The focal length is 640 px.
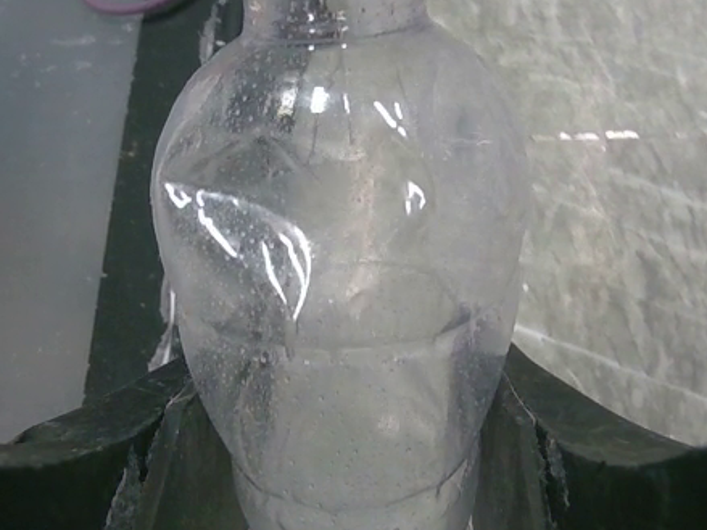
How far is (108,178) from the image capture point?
0.429 meters

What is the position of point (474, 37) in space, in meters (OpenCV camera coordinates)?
(0.078, -0.147, 0.401)

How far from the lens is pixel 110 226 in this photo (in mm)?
419

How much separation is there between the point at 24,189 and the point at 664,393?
1.391 ft

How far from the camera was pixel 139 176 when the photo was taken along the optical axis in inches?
16.67

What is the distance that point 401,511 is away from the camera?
0.289 ft

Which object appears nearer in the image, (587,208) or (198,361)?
(198,361)

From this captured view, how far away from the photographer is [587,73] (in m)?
0.379

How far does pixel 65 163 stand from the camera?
43.9 cm

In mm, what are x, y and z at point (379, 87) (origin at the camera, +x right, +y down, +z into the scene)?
(3, -21, 75)

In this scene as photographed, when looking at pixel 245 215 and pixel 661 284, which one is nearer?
pixel 245 215

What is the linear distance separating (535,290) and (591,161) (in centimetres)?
8.5

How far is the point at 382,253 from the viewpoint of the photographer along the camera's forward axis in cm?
7.3

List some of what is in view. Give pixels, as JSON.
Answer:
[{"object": "clear plastic bottle", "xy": [342, 297]}]

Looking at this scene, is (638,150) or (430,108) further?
(638,150)

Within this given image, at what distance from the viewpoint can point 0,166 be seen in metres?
0.451

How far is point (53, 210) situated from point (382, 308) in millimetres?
415
